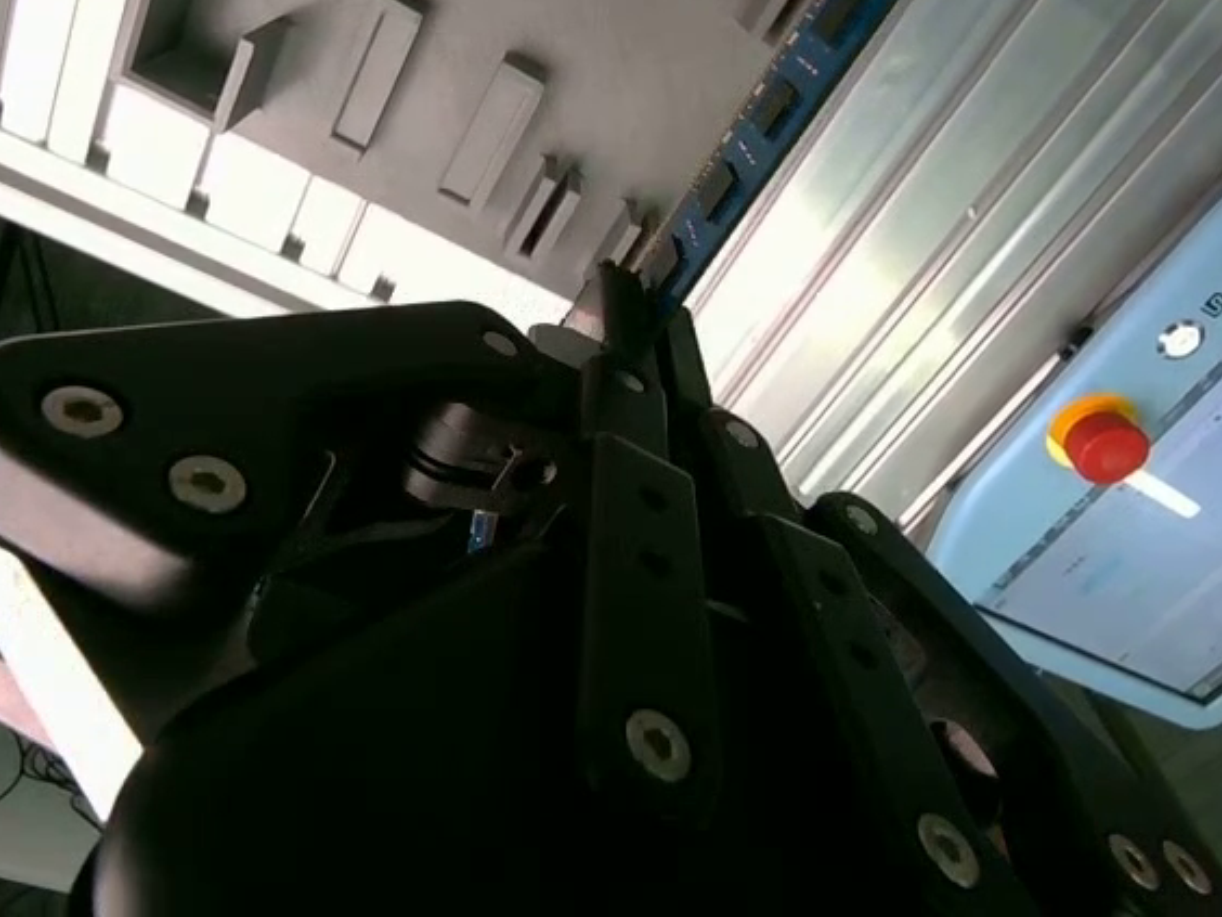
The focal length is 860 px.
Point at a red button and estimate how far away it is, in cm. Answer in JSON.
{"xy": [1106, 445], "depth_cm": 34.2}
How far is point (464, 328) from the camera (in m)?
0.116
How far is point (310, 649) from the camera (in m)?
0.069
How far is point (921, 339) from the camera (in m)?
0.374
